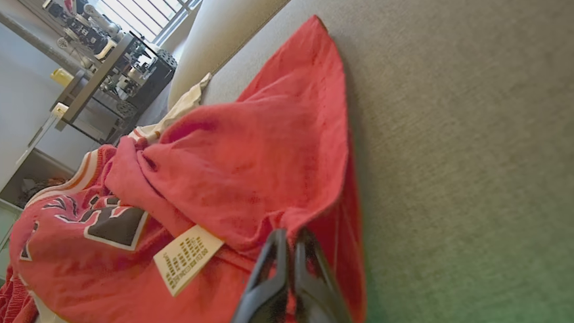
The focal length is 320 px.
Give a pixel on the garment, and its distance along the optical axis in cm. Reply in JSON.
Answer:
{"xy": [234, 177], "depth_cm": 14.9}

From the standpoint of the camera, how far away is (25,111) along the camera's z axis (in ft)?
9.128

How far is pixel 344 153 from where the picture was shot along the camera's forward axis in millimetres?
121

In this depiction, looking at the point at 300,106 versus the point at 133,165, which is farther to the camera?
the point at 133,165

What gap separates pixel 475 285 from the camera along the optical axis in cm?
8.1

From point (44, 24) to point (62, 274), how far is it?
4312 millimetres

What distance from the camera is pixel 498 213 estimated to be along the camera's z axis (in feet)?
0.286

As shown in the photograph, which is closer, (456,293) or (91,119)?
(456,293)

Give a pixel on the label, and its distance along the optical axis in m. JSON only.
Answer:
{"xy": [188, 257], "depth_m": 0.131}

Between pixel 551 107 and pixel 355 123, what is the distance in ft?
0.221

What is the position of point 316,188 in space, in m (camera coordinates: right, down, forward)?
(0.011, 0.010, 0.124)

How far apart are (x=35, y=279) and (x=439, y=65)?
248mm

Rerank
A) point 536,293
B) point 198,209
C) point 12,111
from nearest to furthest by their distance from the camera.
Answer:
point 536,293 < point 198,209 < point 12,111

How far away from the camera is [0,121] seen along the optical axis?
2566 mm

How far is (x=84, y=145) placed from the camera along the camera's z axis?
2638mm

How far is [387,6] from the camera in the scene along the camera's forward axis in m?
0.180

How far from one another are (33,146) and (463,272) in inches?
112.63

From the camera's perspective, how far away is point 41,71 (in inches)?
123.27

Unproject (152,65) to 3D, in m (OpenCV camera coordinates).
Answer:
(-1.153, -0.816, 2.920)
